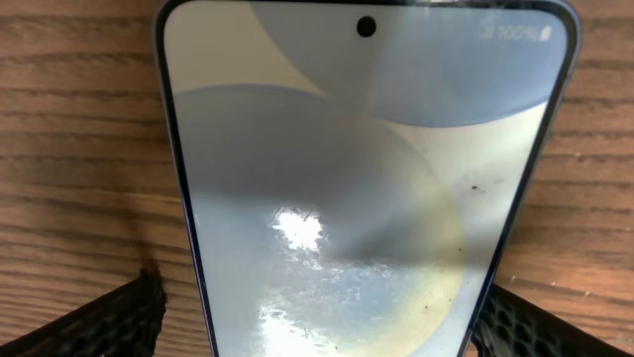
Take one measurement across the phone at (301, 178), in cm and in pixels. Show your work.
Physical span ≈ 8.3 cm
Endpoints: (179, 178), (528, 178)
Span in the image = 528 - 179 = 349 px
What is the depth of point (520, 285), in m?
0.093
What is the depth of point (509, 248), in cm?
8.7
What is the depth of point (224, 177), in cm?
7.8
